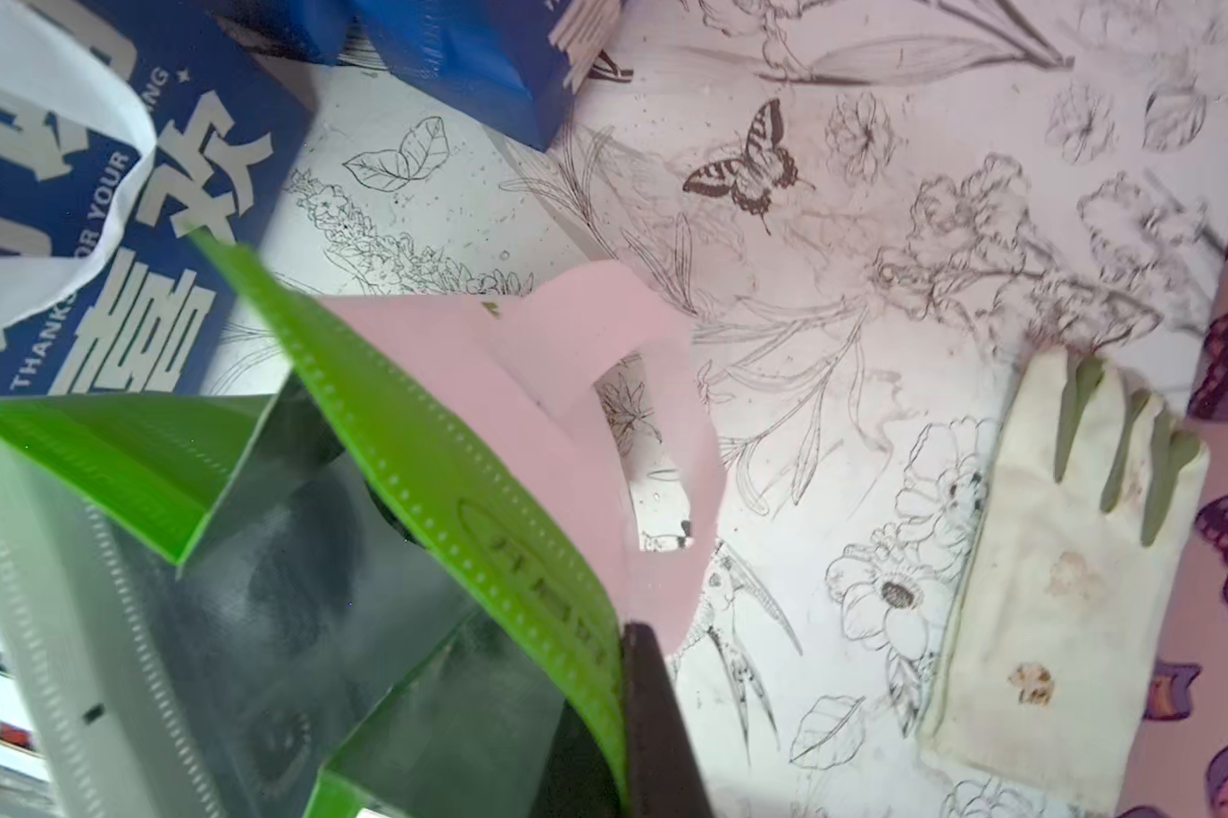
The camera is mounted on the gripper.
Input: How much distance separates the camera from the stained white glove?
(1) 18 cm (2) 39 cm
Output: (2)
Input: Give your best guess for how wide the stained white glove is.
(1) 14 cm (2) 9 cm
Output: (1)
